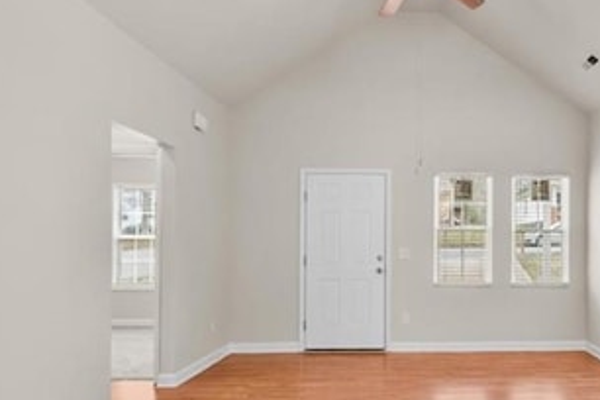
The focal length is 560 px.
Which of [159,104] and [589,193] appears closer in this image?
[159,104]

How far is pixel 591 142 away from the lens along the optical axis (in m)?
5.76

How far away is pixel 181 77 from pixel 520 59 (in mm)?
3386

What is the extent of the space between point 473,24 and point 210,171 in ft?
10.2

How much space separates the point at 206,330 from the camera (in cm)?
573

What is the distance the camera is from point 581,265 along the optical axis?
575cm

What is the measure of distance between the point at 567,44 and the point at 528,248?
2.26 meters

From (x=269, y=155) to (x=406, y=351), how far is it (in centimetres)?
262

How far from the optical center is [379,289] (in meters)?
6.15

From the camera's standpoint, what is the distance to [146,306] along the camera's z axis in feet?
27.6

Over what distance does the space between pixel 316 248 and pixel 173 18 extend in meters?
2.86

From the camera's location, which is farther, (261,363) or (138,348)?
(138,348)

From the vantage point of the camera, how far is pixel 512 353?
18.5ft

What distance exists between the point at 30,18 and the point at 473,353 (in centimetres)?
474

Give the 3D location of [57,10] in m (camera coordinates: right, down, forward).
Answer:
(-1.26, -1.02, 3.55)

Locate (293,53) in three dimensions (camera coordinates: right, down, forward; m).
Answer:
(-0.01, -1.47, 6.02)

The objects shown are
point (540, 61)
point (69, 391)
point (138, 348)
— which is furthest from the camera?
point (138, 348)

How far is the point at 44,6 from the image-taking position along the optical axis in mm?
3442

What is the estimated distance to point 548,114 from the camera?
19.5 feet

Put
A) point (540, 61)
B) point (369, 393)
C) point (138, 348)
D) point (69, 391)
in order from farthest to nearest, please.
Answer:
1. point (138, 348)
2. point (540, 61)
3. point (369, 393)
4. point (69, 391)

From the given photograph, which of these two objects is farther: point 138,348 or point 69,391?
point 138,348

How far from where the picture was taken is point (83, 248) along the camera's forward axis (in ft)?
12.3

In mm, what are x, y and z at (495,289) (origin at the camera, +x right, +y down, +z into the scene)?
(2162, 987, 5909)
